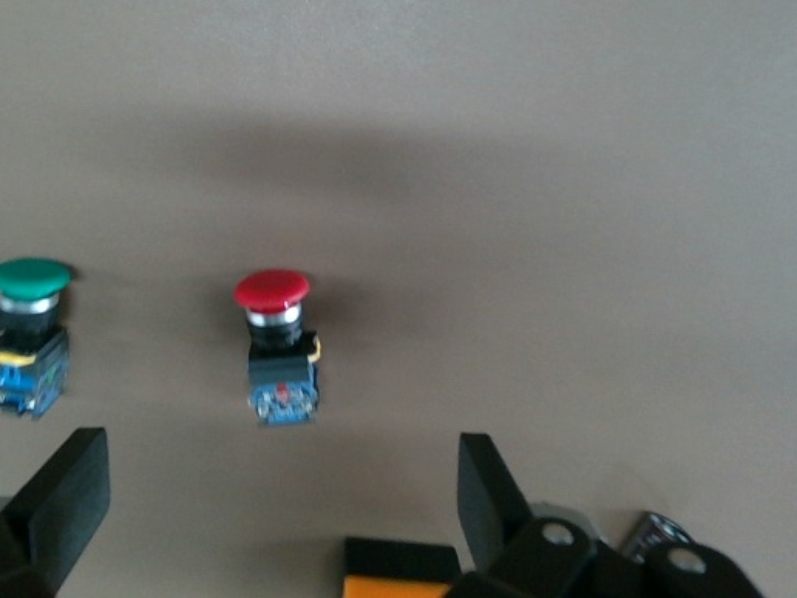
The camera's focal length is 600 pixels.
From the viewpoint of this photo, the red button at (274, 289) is 30 centimetres away.
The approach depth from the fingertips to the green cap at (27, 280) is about 14 centimetres.
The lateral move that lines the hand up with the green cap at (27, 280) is 14 centimetres to the left.
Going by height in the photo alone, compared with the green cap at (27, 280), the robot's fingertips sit lower.
